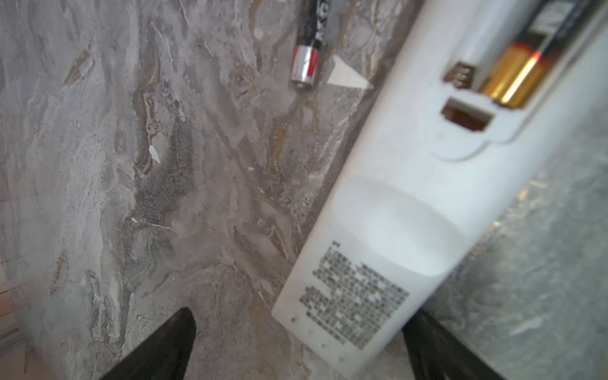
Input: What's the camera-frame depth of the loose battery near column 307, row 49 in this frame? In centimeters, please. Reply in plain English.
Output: Measured from the camera, the loose battery near column 307, row 49 is 8.2 centimeters away.
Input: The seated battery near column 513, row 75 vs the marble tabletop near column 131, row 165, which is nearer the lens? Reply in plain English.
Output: Out of the seated battery near column 513, row 75 and the marble tabletop near column 131, row 165, closest to the camera is the seated battery.
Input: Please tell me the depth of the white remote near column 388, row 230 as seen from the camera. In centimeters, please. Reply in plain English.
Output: The depth of the white remote near column 388, row 230 is 7.4 centimeters.
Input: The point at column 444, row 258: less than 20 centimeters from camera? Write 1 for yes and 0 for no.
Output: 1
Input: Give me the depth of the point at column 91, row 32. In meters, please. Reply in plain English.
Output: In camera coordinates, the point at column 91, row 32 has a depth of 0.145 meters.
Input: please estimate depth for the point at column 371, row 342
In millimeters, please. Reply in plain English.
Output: Looking through the camera, the point at column 371, row 342 is about 85 millimeters away.
